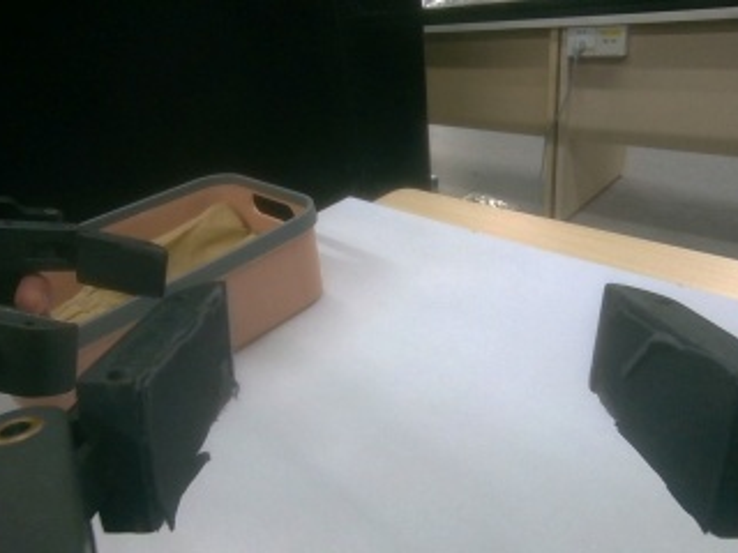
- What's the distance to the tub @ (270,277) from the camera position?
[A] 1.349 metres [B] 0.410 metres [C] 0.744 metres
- [B] 0.410 metres
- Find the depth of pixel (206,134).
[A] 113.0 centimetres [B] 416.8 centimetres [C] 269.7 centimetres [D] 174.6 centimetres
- [A] 113.0 centimetres
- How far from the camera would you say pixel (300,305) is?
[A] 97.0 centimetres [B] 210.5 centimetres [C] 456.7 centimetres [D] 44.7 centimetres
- [D] 44.7 centimetres
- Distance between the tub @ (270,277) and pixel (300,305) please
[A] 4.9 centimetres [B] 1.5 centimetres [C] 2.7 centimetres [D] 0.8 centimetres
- [A] 4.9 centimetres
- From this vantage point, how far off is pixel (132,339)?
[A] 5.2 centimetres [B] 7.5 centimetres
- [B] 7.5 centimetres
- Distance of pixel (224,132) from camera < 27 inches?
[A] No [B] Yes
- [A] No
